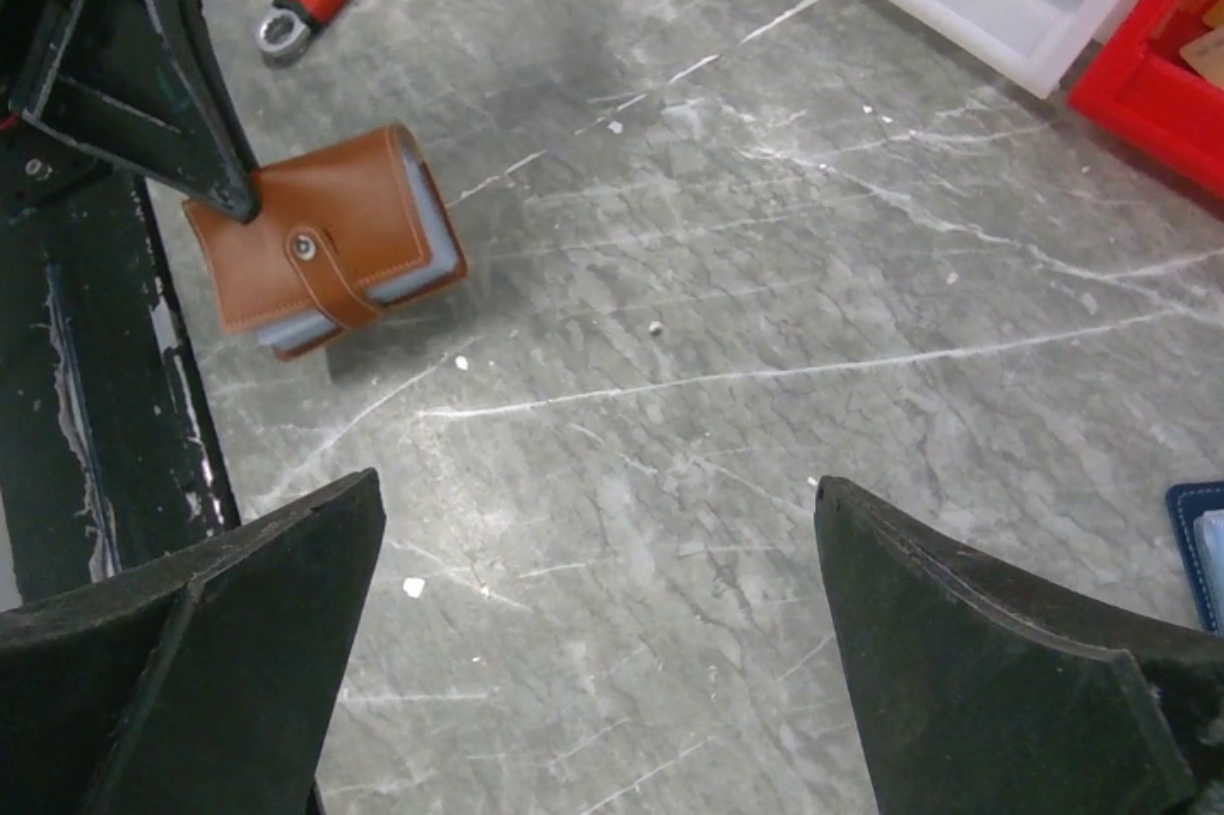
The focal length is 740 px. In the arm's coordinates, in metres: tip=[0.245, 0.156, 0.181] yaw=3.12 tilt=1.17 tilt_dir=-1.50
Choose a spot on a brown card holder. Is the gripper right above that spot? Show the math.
Brown card holder: pixel (334, 241)
Where the gripper would land: (697, 561)
Offset right in the picture: about -0.145 m
Offset up in the picture: about 0.131 m
Picture right, in the arm's axes = (cos(yaw), sin(yaw)) = (cos(3.12), sin(3.12)) = (-1.000, 0.022)
Picture up, in the arm's axes = (-sin(yaw), cos(yaw)) = (-0.022, -1.000)
Move = offset right * picture right + offset up * picture up = -0.145 * (-1.000, 0.022) + 0.131 * (-0.022, -1.000) = (0.142, -0.134) m
Target = tip + move = (0.245, 0.156) + (0.142, -0.134) = (0.387, 0.022) m
Length of the move = sqrt(0.142^2 + (-0.134)^2) = 0.195 m
Lined up (within 0.02 m)? 0.195 >= 0.02, so no
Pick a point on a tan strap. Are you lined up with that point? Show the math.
Tan strap: pixel (354, 311)
Where the gripper would land: (697, 561)
Offset right in the picture: about -0.142 m
Offset up in the picture: about 0.105 m
Picture right, in the arm's axes = (cos(yaw), sin(yaw)) = (cos(3.12), sin(3.12)) = (-1.000, 0.022)
Picture up, in the arm's axes = (-sin(yaw), cos(yaw)) = (-0.022, -1.000)
Move = offset right * picture right + offset up * picture up = -0.142 * (-1.000, 0.022) + 0.105 * (-0.022, -1.000) = (0.140, -0.108) m
Target = tip + move = (0.245, 0.156) + (0.140, -0.108) = (0.385, 0.048) m
Length of the move = sqrt(0.140^2 + (-0.108)^2) = 0.177 m
Lined up (within 0.02 m)? 0.177 >= 0.02, so no
